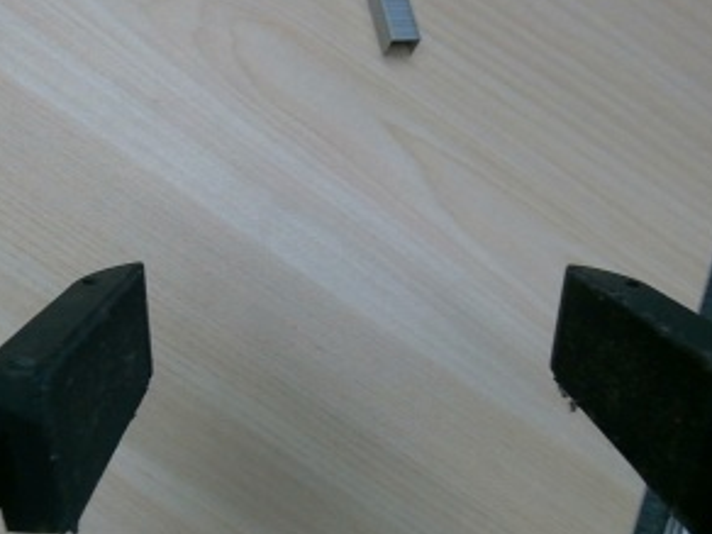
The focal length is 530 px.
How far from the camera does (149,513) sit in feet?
0.469

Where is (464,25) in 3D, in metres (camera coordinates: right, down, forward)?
(0.047, -0.106, 0.235)

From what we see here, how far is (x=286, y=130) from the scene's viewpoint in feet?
0.628

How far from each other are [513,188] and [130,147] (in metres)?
0.145

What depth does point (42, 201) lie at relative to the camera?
15.7cm

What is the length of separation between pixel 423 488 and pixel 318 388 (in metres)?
0.045

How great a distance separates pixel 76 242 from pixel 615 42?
0.837 ft

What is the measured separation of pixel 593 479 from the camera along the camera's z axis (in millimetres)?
190

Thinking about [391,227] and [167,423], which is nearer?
[167,423]

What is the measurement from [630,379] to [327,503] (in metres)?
0.107

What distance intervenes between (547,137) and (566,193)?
2.6 cm

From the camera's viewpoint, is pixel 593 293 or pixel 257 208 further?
pixel 257 208

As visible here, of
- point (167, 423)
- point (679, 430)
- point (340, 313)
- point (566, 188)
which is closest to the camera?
point (679, 430)

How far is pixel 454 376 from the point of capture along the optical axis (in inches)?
7.26

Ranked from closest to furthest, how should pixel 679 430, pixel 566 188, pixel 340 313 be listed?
pixel 679 430, pixel 340 313, pixel 566 188

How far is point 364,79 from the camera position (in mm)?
209

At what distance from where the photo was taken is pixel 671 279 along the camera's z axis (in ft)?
0.747

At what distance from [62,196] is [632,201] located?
22.2 cm

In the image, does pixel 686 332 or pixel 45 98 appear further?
pixel 45 98

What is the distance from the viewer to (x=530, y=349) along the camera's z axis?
0.197 m

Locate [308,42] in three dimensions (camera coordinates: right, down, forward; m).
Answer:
(-0.019, -0.088, 0.206)

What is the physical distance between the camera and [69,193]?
0.160 meters

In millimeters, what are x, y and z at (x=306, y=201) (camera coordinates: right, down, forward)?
(-18, -23, 186)
